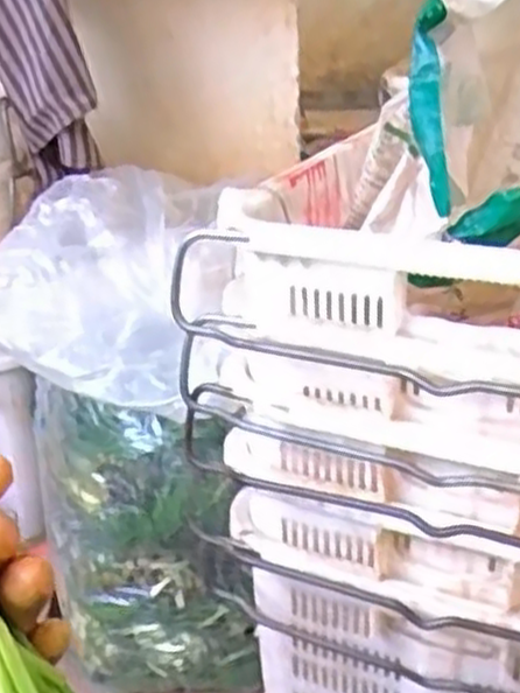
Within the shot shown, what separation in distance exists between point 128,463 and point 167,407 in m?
0.09

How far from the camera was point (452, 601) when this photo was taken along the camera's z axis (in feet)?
2.58

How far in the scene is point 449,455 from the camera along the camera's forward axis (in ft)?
2.48

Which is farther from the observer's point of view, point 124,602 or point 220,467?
point 124,602

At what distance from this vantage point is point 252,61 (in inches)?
53.23

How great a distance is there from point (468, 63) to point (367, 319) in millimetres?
248

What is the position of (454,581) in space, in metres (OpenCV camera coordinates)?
(0.174, 0.211, 0.799)

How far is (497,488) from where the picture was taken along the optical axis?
71.5cm

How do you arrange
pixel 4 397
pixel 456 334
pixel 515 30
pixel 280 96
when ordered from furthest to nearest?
1. pixel 280 96
2. pixel 4 397
3. pixel 515 30
4. pixel 456 334

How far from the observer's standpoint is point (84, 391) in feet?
3.11

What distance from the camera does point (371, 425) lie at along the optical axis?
2.543 feet

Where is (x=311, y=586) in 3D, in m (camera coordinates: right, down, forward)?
(0.050, 0.233, 0.861)

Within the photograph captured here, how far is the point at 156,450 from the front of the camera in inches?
38.48

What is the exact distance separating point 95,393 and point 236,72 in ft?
2.08

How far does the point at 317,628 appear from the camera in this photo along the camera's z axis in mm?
886

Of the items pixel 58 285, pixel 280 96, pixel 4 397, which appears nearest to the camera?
pixel 58 285

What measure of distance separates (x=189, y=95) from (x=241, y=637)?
79.3 cm

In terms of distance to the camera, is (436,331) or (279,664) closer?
(436,331)

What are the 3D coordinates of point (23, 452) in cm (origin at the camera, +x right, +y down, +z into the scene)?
(-34.5, 15.4, 128.2)

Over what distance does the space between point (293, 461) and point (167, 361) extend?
0.22 metres

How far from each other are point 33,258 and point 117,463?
27.2 cm

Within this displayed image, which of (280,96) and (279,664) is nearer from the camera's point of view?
(279,664)

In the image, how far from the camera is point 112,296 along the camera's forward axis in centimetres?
106.0
